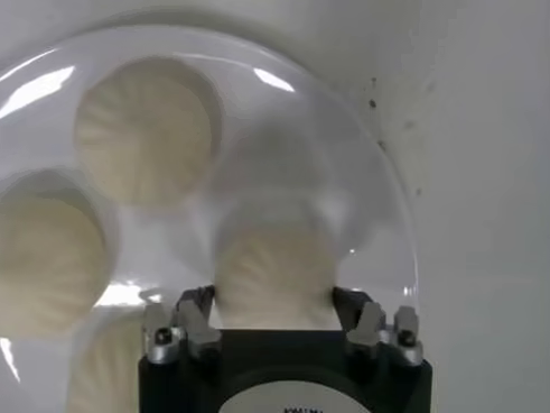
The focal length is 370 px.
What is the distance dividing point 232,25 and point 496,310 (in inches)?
11.22

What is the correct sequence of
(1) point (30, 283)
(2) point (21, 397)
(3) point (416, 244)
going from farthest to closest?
(3) point (416, 244)
(2) point (21, 397)
(1) point (30, 283)

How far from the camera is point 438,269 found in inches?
10.92

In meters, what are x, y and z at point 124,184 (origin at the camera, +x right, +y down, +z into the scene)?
(-0.088, -0.013, 0.210)

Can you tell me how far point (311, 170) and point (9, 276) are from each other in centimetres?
18.7

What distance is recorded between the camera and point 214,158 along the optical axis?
237 millimetres

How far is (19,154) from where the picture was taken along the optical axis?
207 mm

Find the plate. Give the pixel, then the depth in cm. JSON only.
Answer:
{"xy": [347, 146], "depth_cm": 24.4}

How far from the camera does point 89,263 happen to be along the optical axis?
0.21m

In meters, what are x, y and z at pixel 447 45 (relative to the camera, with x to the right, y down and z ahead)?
(0.126, -0.118, 0.275)

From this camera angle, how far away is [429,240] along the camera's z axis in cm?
27.6

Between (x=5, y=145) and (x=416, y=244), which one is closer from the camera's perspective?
(x=5, y=145)

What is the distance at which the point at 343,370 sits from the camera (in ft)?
0.47

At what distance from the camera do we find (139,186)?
0.21 m

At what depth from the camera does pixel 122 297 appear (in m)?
0.23

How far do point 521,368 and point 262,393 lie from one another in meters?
0.26

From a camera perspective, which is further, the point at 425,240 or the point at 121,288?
the point at 425,240

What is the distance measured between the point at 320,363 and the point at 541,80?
0.28 meters
